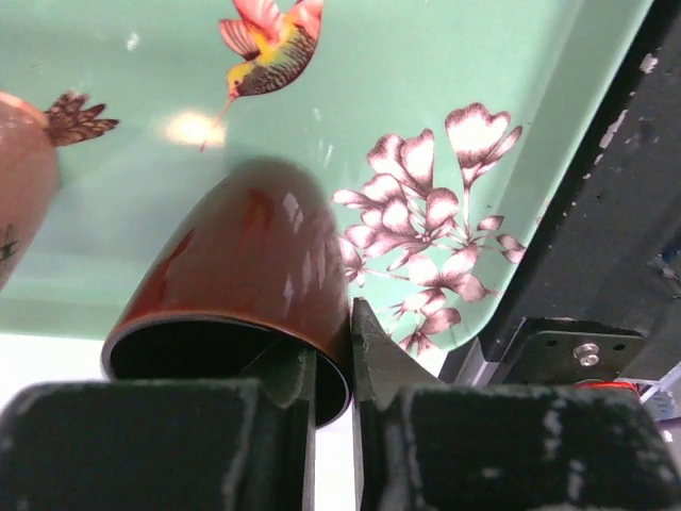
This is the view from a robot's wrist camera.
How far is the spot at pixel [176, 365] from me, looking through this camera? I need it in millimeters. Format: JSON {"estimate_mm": 136}
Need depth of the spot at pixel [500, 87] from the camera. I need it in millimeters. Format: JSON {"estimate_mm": 147}
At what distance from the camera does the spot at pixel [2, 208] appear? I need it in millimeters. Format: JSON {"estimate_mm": 128}
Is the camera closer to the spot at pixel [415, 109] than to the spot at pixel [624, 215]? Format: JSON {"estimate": true}
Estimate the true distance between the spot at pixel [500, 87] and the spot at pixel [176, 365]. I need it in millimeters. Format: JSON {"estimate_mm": 147}
